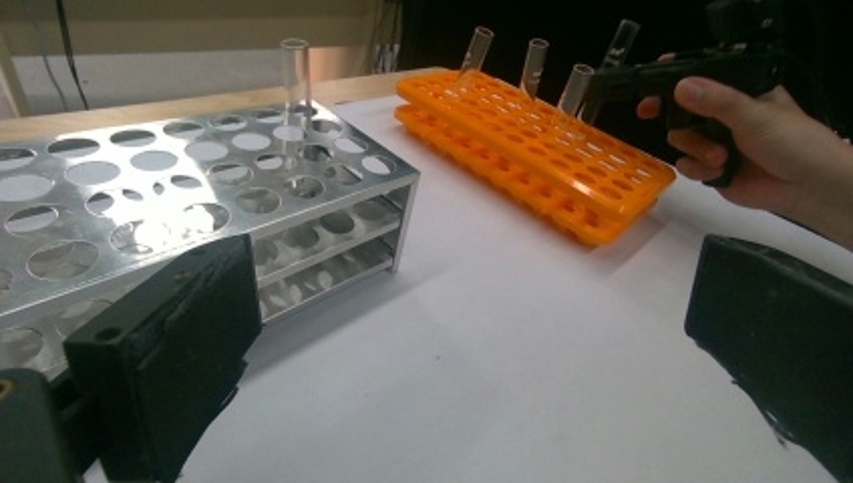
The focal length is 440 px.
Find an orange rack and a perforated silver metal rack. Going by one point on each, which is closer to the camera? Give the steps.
Orange rack: at (588, 182), depth ≈ 33.6 cm
Perforated silver metal rack: at (119, 196), depth ≈ 17.3 cm
Compare the depths: 17.3 < 33.6
Answer: perforated silver metal rack
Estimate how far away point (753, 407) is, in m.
0.252
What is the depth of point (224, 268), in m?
0.075
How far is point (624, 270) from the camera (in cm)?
33.3
